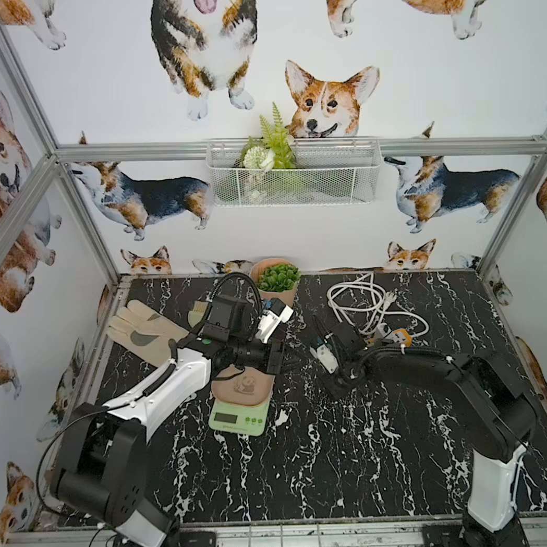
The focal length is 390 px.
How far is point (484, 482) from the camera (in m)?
0.601
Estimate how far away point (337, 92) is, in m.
0.871
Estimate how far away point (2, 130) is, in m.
0.788
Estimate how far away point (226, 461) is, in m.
0.872
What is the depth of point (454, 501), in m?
0.816
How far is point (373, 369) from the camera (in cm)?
70.7
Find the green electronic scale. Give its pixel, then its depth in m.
(224, 417), 0.914 m
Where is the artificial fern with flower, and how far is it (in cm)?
(272, 150), 83.3 cm
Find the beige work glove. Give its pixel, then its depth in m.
(139, 329), 1.090 m
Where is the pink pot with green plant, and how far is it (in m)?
(275, 277), 1.044 m
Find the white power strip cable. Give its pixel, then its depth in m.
(362, 302), 1.173 m
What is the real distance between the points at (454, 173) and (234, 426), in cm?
85.3
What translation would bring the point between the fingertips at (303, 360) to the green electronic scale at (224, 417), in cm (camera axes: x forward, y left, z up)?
9.9, 18.0, -14.8
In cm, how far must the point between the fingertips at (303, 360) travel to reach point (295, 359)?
2.0
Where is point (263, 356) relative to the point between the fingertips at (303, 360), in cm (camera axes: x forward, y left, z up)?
-6.3, 7.9, 1.5
